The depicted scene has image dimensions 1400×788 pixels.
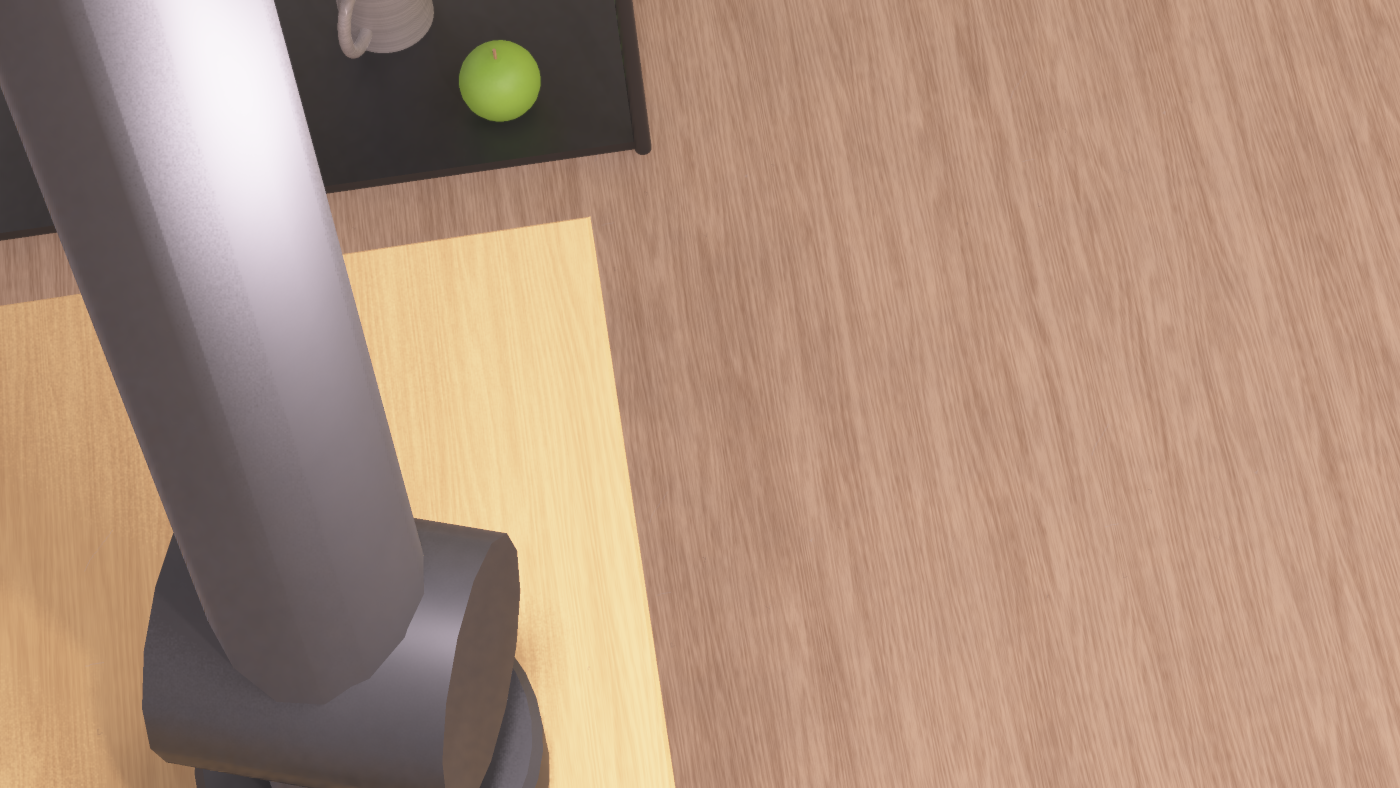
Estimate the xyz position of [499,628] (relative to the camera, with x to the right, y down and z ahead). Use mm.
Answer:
(-78, 91, 1402)

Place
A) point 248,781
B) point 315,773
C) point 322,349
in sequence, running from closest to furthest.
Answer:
1. point 322,349
2. point 315,773
3. point 248,781

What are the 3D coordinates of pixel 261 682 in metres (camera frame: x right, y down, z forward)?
(-0.162, 0.107, 1.339)

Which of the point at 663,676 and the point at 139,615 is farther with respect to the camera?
the point at 663,676

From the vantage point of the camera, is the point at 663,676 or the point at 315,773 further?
the point at 663,676

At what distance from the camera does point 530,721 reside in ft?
4.813

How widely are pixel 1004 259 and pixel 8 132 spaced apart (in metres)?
0.761

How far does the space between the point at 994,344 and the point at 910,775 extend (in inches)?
13.64

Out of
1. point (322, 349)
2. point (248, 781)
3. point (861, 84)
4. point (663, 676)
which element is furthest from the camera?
point (861, 84)

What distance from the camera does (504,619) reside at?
1.408 m

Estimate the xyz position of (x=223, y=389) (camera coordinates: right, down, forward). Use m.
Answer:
(-0.152, -0.001, 1.154)

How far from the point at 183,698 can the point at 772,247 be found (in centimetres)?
134.7

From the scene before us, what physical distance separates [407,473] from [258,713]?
0.791ft

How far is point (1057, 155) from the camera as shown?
268.7cm

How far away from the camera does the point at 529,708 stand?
1.471 metres

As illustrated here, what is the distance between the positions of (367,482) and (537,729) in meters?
0.249

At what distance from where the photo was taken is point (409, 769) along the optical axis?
4.426 feet

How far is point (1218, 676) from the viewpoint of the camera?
2.454 meters

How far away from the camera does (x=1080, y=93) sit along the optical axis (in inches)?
106.91

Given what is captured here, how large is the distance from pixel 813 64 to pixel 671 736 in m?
0.571

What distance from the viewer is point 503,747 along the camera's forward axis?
57.55 inches

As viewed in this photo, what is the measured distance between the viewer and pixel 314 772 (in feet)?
4.476

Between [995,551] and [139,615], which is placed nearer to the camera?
[139,615]
